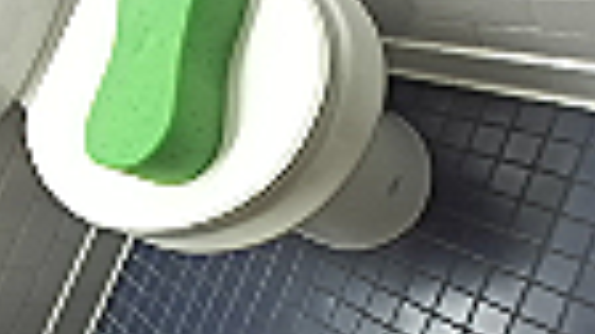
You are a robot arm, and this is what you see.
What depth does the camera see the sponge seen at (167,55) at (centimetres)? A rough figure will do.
About 39 centimetres
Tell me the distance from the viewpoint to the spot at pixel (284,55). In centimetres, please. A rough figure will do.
About 41 centimetres
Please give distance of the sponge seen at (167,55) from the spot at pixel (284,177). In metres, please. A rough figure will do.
About 0.14 metres
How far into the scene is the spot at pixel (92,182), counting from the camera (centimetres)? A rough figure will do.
About 51 centimetres
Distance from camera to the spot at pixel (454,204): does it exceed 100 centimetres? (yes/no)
No
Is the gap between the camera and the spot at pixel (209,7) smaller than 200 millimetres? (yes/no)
No
